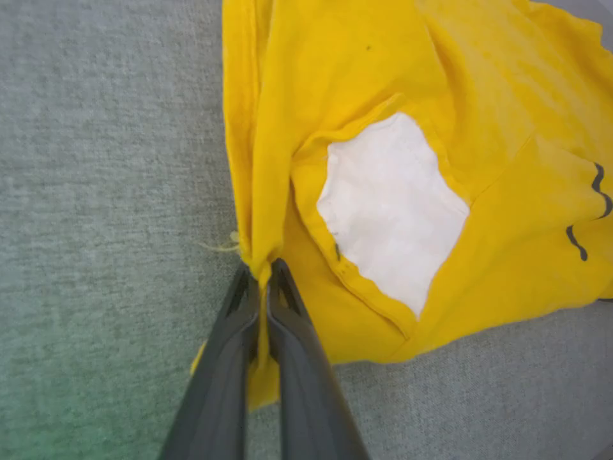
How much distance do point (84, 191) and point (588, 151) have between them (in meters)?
0.267

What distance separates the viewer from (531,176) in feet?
0.512

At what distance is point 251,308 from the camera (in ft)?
0.258

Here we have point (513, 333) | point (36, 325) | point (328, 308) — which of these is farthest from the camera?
point (513, 333)

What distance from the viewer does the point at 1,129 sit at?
0.253ft

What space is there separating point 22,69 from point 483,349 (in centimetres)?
20.5

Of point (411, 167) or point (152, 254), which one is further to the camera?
point (411, 167)

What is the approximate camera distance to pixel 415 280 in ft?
0.382

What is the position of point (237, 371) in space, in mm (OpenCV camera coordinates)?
(-14, 29, 64)

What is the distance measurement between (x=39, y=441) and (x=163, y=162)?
82mm

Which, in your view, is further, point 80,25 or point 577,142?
point 577,142

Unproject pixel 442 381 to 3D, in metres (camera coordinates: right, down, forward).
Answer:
(0.056, 0.063, 0.137)

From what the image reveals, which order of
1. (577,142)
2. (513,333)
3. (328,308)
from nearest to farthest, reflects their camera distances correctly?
(328,308)
(513,333)
(577,142)

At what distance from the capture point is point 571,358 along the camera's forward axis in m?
0.184

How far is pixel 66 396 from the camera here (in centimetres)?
7.6

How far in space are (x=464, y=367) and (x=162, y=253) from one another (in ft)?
0.438

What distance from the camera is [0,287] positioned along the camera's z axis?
0.072 meters

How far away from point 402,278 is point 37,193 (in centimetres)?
11.7

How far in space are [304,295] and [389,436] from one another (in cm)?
6.8

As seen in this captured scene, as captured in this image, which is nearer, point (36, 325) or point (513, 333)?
point (36, 325)

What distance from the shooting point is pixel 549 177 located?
162 mm

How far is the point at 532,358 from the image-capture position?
167 mm

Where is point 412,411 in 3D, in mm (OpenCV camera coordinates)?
(41, 71, 128)
